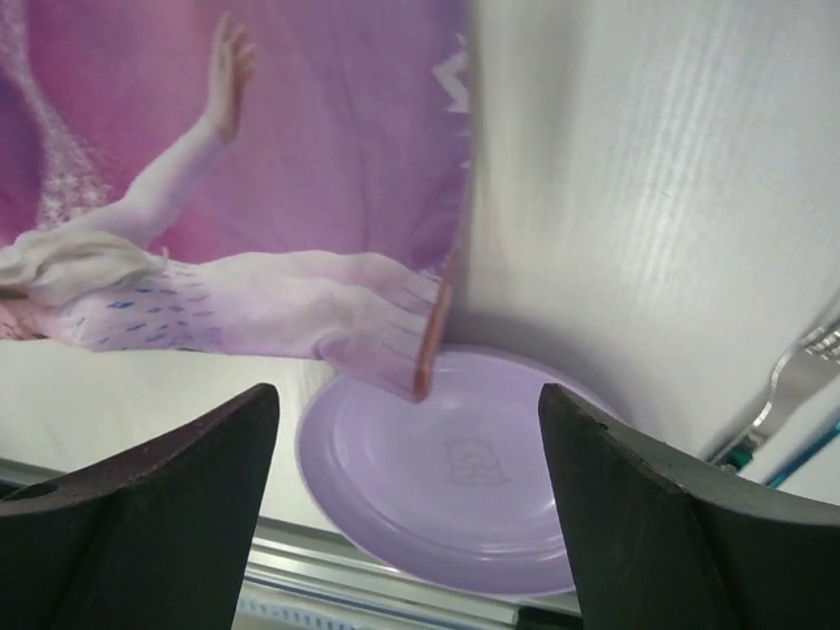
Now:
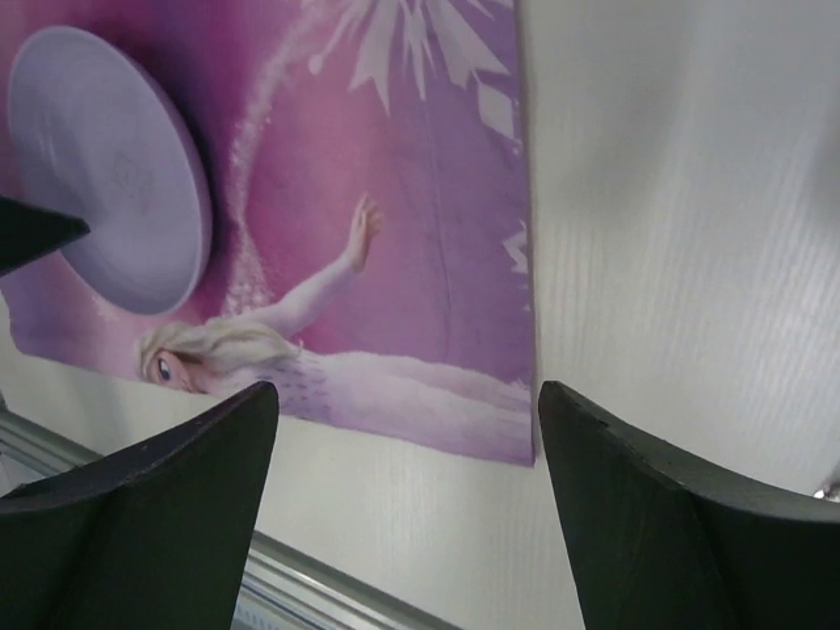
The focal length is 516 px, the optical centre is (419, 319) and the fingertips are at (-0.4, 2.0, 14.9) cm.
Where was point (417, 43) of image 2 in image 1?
out of view
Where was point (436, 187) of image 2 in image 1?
out of view
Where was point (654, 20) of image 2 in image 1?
out of view
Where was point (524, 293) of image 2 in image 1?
[466, 142]
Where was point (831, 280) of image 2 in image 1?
out of view
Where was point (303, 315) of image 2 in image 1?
[160, 212]
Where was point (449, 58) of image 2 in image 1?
out of view
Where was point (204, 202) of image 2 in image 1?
out of view
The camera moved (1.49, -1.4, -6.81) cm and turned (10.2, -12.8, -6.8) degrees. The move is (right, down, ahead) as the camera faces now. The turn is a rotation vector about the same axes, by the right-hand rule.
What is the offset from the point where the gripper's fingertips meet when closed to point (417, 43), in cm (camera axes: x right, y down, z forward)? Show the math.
Same point in image 1: out of view, so can't triangulate
Estimated depth ≈ 24.4 cm
Right of the camera = (x - centre x) * depth / focal length = (417 - 419) * 24.4 / 516 = -0.1 cm
Down from the camera = (y - centre y) * depth / focal length = (43 - 319) * 24.4 / 516 = -13.1 cm
Offset = (right, down, depth) - fingertips = (-0.1, -13.1, 24.4) - (-0.4, 2.0, 14.9) = (0.3, -15.1, 9.5) cm
Is that point where the fingertips would close? no
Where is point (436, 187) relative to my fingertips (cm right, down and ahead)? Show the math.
Same point in image 1: out of view, so can't triangulate
Estimated depth ≈ 26.8 cm
Right of the camera = (x - centre x) * depth / focal length = (436 - 419) * 26.8 / 516 = 0.9 cm
Down from the camera = (y - centre y) * depth / focal length = (187 - 319) * 26.8 / 516 = -6.9 cm
Offset = (right, down, depth) - fingertips = (0.9, -6.9, 26.8) - (-0.4, 2.0, 14.9) = (1.3, -8.9, 11.9) cm
Is that point where the fingertips would close? no
